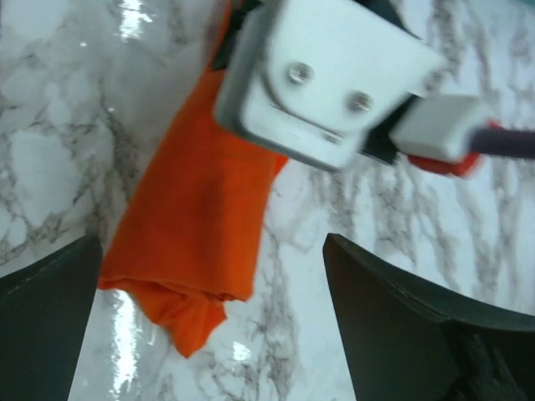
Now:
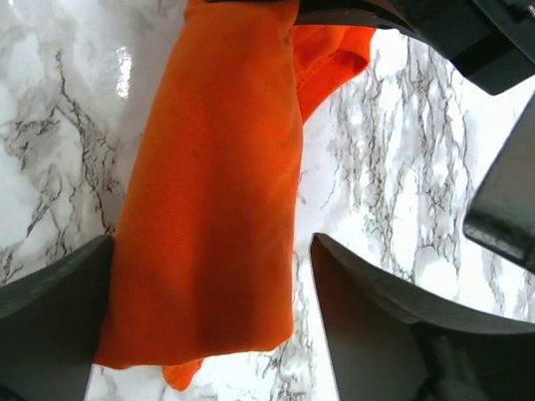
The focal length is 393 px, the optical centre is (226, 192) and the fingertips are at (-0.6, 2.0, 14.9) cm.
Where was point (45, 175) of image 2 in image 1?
[87, 162]
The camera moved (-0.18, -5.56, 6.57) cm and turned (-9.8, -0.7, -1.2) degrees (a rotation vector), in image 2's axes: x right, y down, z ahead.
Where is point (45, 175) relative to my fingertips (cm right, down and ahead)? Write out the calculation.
Match in image 1: (87, 162)
Lens distortion: small
Corrected for the turn = (87, 162) rotated by (9.8, 0.7, 1.2) degrees = (90, 90)
Shift in y = 90 - 175 = -85 px
Pixels from centre = 90 - 192 = -102 px
Depth = (focal length × move down - pixels from centre × move ahead) / shift = (393 × (-5.56) - (-102) × 6.57) / (-85) = (-2185.08 - (-670.14)) / (-85) = -1514.94 / (-85) = 17.8 cm
Right of the camera ≈ -8.4 cm
Down from the camera ≈ -0.8 cm
From the fingertips = (right, down, depth) - fingertips = (-8.4, -0.8, 17.8) - (-0.6, 2.0, 14.9) = (-7.8, -2.8, 2.9) cm
Between the fingers? no
